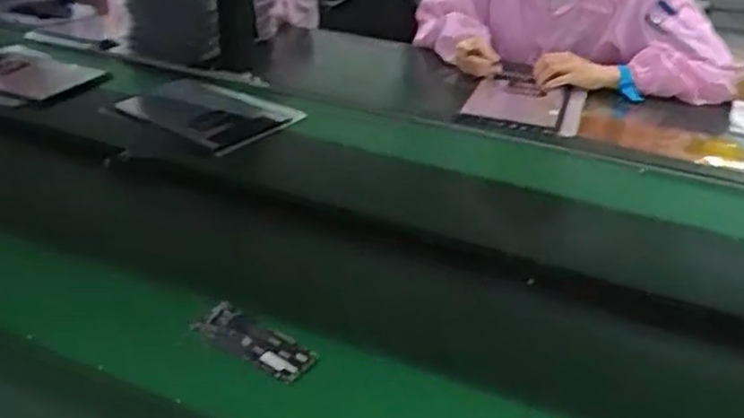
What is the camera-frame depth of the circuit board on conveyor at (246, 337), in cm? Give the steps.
Edges: (206, 315), (306, 371)
Physical span parallel to the image plane ≈ 10.4 cm
Apparent span = √((306 - 206)² + (371 - 315)²) = 115 px
Focal length ≈ 710 px
Distance from the camera = focal length · physical span / apparent span = 710 · 10.4 / 115 = 64.2 cm
